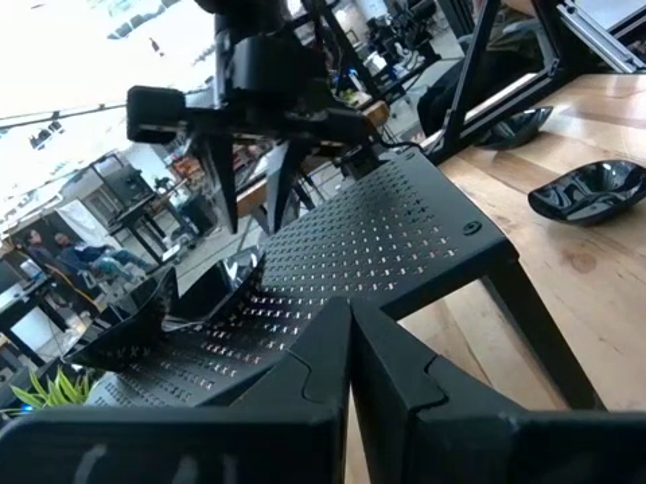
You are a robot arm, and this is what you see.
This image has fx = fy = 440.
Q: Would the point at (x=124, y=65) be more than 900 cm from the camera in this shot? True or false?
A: False.
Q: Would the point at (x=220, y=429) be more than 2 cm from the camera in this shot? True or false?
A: True.
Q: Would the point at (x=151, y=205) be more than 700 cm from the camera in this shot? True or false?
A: False.
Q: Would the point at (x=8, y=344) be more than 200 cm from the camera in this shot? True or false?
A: True.
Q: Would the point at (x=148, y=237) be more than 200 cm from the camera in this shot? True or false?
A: True.
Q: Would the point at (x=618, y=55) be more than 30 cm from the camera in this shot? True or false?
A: True.
